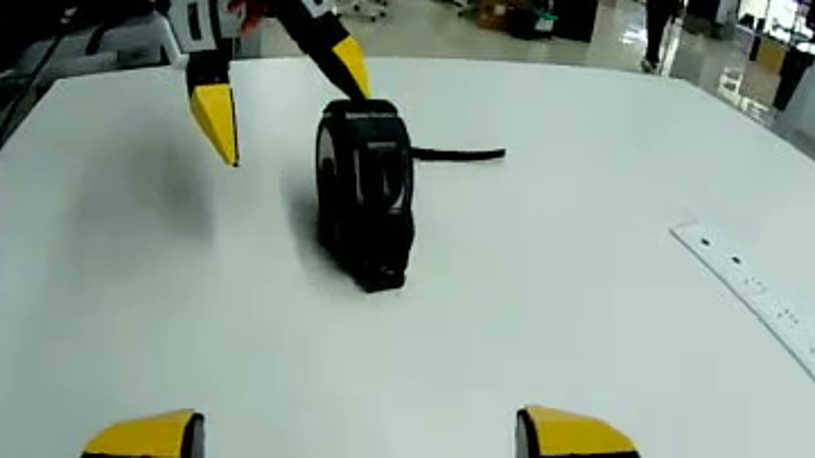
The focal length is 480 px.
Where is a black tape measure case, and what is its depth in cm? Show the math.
Position in the image: (364, 150)
Edge pixels: (362, 102), (368, 289)
Span in pixels = √((368 − 362)² + (289 − 102)²) = 187 px
Physical span ≈ 10.6 cm
Depth = focal length × physical span / span in pixels = 480 × 10.6 / 187 = 27.2 cm
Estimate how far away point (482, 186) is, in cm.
38.0
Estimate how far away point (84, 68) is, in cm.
91.2
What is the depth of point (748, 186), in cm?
44.8
